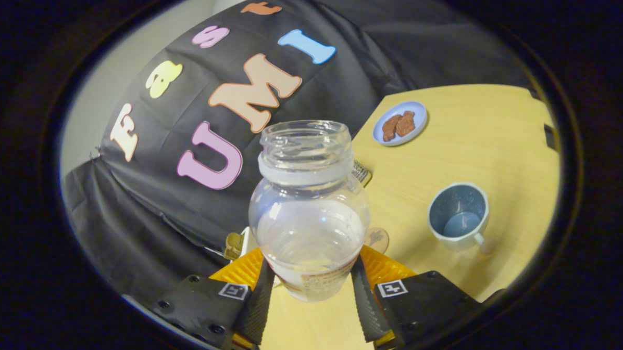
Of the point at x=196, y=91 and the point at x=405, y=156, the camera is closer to the point at x=405, y=156.
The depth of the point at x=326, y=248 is 0.08 m.
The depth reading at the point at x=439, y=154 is 0.31 m.
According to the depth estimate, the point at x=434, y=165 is 0.31 m from the camera.
